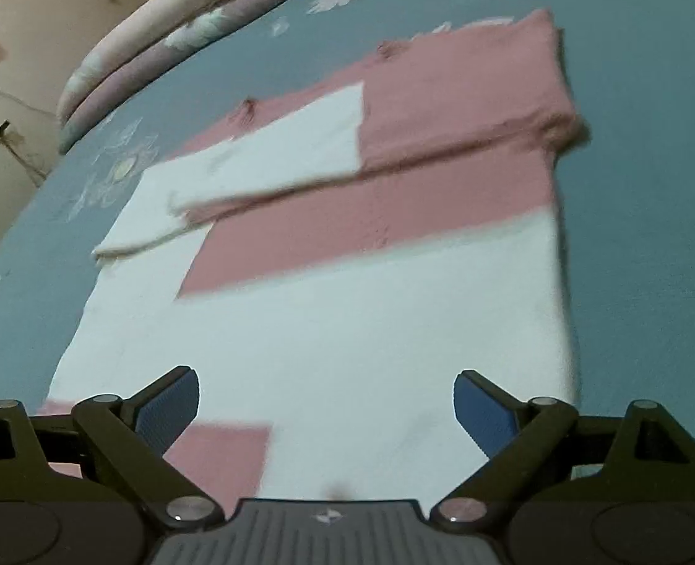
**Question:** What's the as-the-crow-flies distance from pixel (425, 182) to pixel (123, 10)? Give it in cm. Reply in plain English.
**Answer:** A straight line from pixel (425, 182) to pixel (123, 10) would be 270.6 cm long.

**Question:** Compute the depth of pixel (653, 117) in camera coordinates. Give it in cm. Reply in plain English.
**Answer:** The camera is separated from pixel (653, 117) by 22.2 cm.

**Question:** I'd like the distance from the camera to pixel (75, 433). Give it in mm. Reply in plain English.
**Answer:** Pixel (75, 433) lies at roughly 80 mm from the camera.

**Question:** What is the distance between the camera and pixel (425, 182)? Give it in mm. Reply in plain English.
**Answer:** From the lens, pixel (425, 182) is about 282 mm away.

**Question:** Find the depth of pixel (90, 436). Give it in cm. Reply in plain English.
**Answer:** The camera is separated from pixel (90, 436) by 7.5 cm.

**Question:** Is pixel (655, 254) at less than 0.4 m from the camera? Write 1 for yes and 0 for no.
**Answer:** 1

